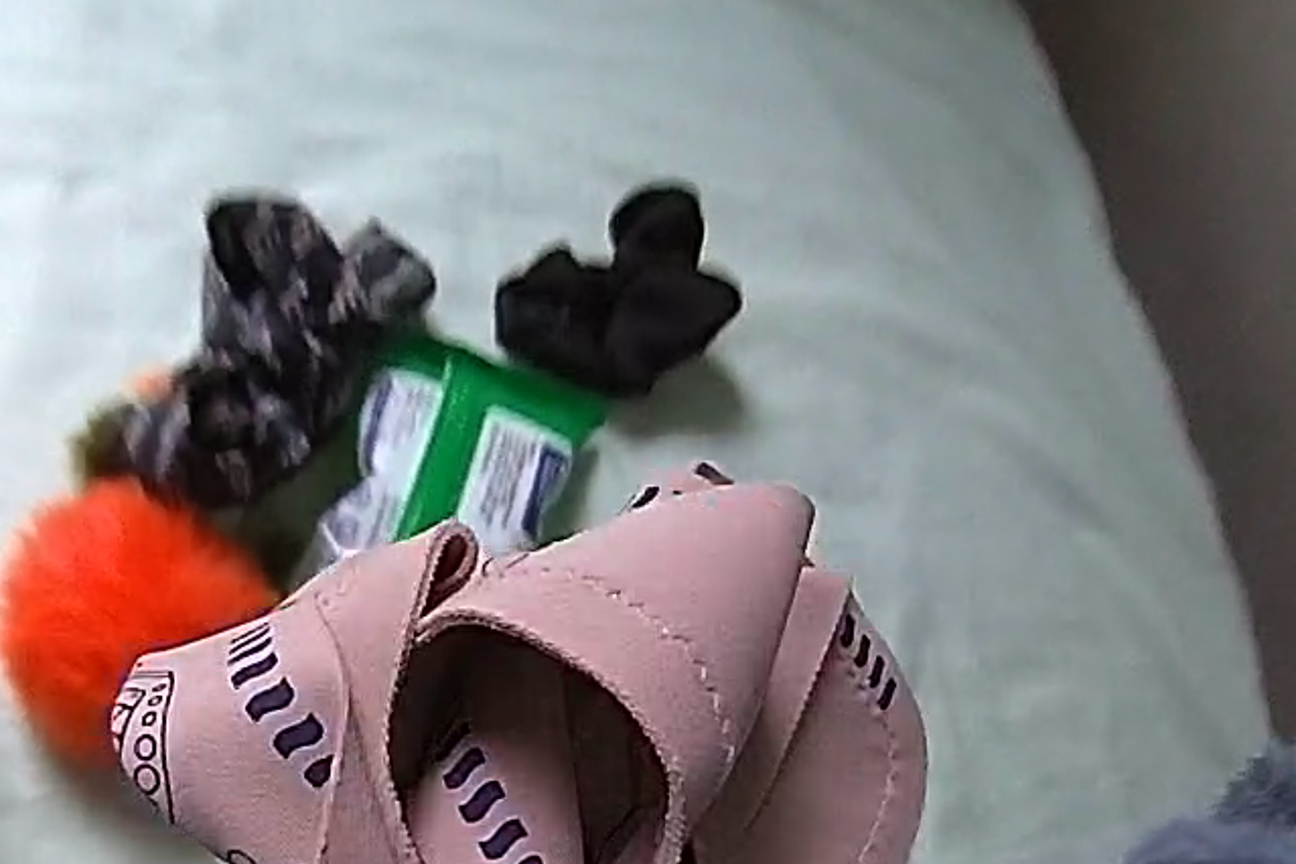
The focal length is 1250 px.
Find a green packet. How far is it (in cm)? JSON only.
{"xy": [477, 455], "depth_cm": 34.7}
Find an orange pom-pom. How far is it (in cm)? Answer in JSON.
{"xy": [102, 597], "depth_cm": 28.9}
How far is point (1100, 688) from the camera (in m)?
0.402
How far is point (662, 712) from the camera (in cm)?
10.1
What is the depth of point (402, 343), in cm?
36.3
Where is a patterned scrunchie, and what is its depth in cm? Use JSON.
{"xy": [274, 364], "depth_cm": 32.4}
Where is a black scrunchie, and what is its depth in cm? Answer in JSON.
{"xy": [619, 303], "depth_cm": 38.1}
